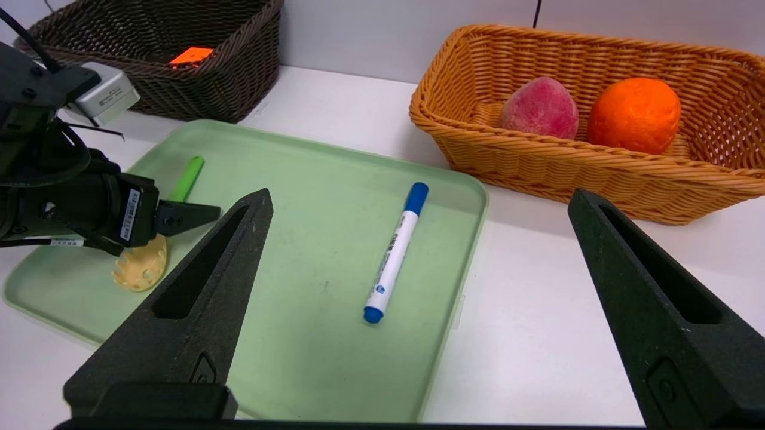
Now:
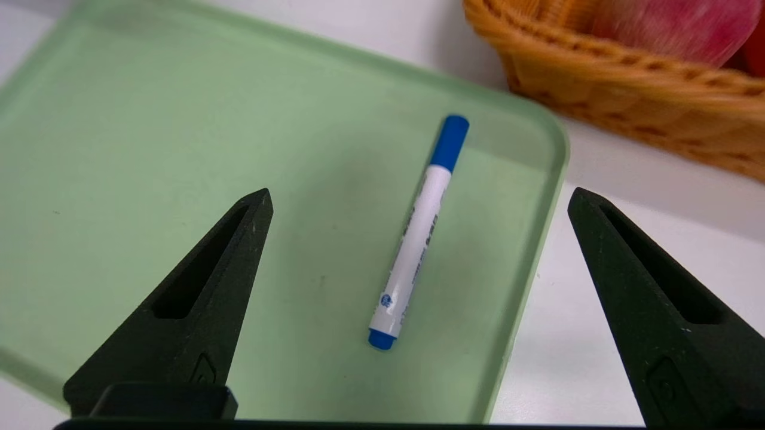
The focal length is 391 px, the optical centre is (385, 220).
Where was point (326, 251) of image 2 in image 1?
[330, 266]
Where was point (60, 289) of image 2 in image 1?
[143, 295]
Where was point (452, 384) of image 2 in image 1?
[417, 345]
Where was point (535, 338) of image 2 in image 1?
[475, 315]
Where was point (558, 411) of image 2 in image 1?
[494, 360]
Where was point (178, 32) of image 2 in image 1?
[236, 145]
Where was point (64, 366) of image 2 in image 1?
hidden
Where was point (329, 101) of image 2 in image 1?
[333, 180]
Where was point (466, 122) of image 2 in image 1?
[426, 186]
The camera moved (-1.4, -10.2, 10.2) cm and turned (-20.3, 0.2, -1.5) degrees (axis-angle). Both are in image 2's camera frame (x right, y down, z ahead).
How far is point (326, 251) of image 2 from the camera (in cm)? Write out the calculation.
Match in image 1: (330, 266)
Lens distortion: small
Corrected for the turn = (330, 266) rotated by (20.3, -0.2, 1.5) degrees = (328, 124)
Parallax in y = 124 - 251 = -127 px
Pixels from centre = 124 - 220 = -96 px
Depth = (focal length * move down - pixels from centre * move ahead) / parallax = (391 * (-10.2) - (-96) * 10.2) / (-127) = (-3988.2 - (-979.2)) / (-127) = -3009 / (-127) = 23.7 cm
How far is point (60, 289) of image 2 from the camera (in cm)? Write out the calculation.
Match in image 1: (143, 295)
Lens distortion: small
Corrected for the turn = (143, 295) rotated by (20.3, -0.2, 1.5) degrees = (141, 149)
Parallax in y = 149 - 289 = -140 px
Pixels from centre = 149 - 220 = -71 px
Depth = (focal length * move down - pixels from centre * move ahead) / parallax = (391 * (-10.2) - (-71) * 10.2) / (-140) = (-3988.2 - (-724.2)) / (-140) = -3264 / (-140) = 23.3 cm
